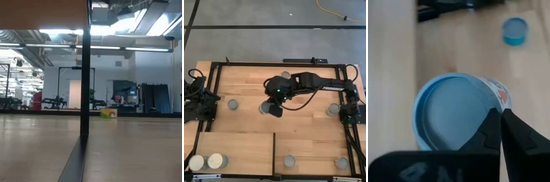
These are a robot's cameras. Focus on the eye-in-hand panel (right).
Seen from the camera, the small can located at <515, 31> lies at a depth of 406 mm.
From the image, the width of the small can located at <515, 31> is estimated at 62 mm.
